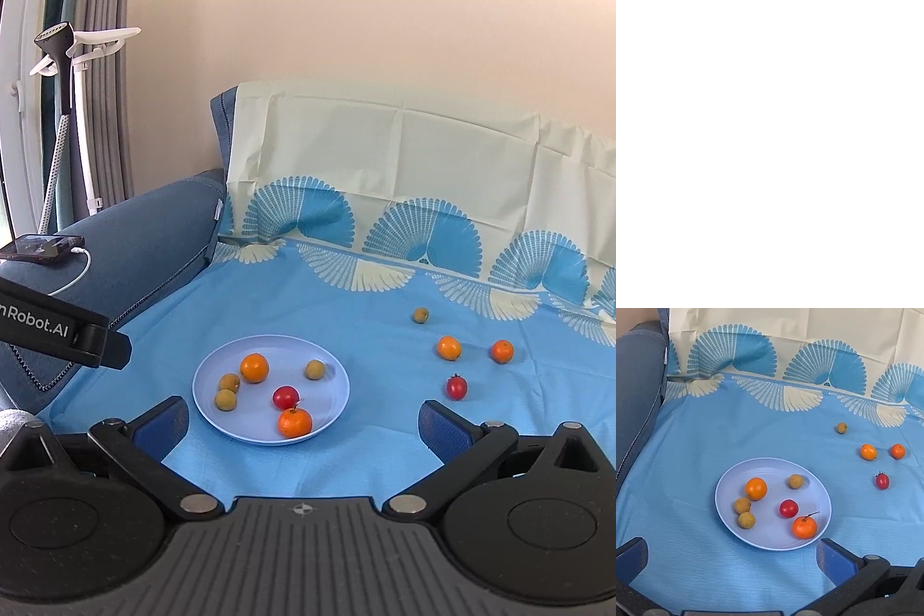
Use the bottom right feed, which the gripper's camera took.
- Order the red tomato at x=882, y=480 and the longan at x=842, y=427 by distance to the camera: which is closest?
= red tomato
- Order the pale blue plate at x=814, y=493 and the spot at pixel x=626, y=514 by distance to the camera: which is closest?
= spot at pixel x=626, y=514
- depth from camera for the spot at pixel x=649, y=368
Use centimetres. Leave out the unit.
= 55.5
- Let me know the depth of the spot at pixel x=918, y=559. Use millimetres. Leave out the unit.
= 400
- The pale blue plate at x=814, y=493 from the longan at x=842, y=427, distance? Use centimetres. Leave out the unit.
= 24.2
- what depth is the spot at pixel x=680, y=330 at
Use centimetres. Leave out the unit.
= 62.7
